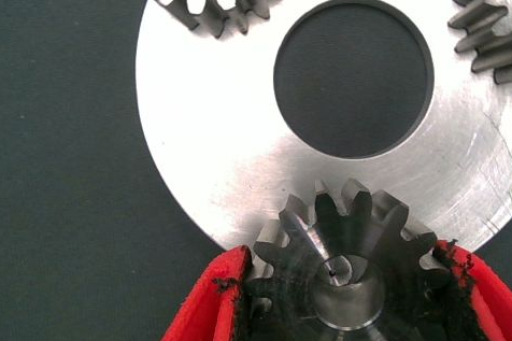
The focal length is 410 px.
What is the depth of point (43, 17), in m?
0.14
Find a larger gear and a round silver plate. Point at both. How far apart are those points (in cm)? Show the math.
Larger gear: pixel (354, 278), depth ~ 9.0 cm
Round silver plate: pixel (230, 159), depth ~ 13.4 cm
Gap across the image ~ 4.3 cm
Depth gap = 13.4 - 9.0 = 4.4 cm
Straight-line distance = sqrt(gap across the image**2 + depth gap**2) = sqrt(4.3**2 + 4.4**2) = 6.2 cm
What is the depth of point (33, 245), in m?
0.14
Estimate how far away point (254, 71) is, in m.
0.13
